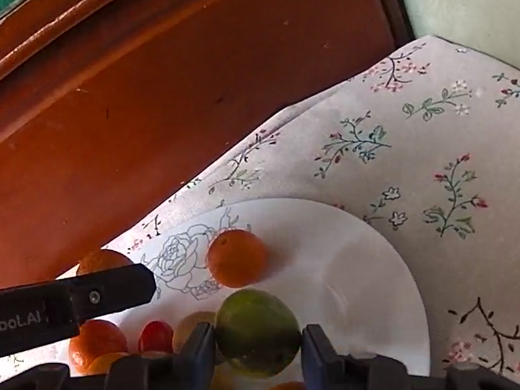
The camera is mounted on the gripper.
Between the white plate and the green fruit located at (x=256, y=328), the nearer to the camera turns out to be the green fruit.
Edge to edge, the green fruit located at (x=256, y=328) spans 2.7 cm.
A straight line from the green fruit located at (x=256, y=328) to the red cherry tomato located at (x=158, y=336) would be 10.3 cm long.
